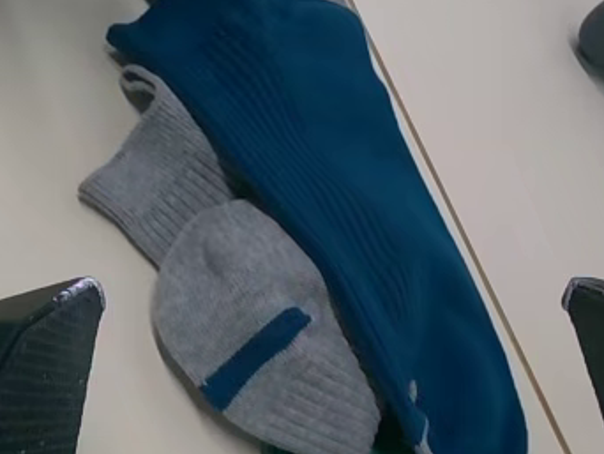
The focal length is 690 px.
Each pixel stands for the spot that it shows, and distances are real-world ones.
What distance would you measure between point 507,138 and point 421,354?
0.158m

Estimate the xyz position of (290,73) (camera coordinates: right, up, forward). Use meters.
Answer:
(-0.004, 0.054, 0.242)

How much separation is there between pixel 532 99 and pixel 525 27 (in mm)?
63

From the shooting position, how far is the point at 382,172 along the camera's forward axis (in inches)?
9.55

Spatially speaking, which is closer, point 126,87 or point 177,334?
point 177,334

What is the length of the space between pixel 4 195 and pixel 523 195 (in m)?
0.229

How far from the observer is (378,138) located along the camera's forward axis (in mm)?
250

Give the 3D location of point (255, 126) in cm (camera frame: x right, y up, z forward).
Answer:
(-1.5, 3.2, 22.2)

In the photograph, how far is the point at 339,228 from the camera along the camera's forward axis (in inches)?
8.49

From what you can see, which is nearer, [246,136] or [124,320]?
[124,320]

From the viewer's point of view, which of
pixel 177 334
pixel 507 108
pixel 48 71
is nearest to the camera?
pixel 177 334

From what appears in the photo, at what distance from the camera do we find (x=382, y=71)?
1.002ft

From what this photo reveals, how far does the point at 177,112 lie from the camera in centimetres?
21.3

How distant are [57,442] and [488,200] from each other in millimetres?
249

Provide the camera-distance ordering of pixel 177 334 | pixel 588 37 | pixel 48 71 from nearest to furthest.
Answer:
pixel 177 334, pixel 48 71, pixel 588 37

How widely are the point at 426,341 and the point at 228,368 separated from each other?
0.230 feet

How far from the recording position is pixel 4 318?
7.6cm

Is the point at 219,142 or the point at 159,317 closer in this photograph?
the point at 159,317

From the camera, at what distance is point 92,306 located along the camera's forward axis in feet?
0.327

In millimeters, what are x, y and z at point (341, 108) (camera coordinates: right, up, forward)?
(14, 42, 247)

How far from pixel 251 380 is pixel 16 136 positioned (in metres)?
0.095

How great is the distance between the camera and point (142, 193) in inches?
7.97

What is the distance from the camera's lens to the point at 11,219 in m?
0.181
